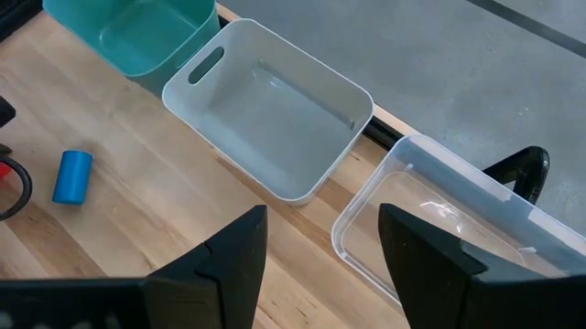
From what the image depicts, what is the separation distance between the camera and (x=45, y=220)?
35.7 centimetres

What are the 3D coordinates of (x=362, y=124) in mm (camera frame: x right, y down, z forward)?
(68, -44, 320)

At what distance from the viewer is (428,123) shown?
128.9cm

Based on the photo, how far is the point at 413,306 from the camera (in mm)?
81

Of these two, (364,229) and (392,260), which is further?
(364,229)

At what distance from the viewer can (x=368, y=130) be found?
362mm

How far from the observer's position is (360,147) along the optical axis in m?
0.367

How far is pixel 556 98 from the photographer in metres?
1.319

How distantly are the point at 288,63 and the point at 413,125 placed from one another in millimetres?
1062

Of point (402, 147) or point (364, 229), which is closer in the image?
point (402, 147)

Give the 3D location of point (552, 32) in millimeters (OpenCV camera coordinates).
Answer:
(1232, -647, 1425)

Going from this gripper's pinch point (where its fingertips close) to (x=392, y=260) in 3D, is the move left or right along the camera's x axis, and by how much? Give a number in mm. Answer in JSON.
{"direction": "right", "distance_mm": 19}

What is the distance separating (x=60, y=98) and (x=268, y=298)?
39.7cm

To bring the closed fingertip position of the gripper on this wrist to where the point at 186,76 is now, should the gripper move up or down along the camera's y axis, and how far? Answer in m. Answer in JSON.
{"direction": "up", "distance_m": 0.118}

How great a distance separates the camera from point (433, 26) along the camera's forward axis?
57.48 inches

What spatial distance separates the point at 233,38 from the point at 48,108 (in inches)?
11.25

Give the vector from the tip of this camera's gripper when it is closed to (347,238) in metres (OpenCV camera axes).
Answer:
(0.045, 0.066, 0.230)

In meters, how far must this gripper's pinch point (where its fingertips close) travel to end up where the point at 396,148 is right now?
0.201

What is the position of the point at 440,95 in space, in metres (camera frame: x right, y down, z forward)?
(0.643, -0.317, 1.334)

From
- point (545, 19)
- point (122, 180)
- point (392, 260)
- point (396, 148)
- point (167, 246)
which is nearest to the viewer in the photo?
point (392, 260)

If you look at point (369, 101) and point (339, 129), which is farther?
point (339, 129)

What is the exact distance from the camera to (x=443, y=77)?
1.365m

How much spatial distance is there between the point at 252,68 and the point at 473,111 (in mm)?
1239

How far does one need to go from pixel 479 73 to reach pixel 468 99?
0.157m

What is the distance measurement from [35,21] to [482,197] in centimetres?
67.7

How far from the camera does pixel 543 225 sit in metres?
0.286

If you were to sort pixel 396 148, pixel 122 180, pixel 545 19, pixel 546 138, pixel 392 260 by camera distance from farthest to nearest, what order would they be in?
1. pixel 545 19
2. pixel 546 138
3. pixel 122 180
4. pixel 396 148
5. pixel 392 260
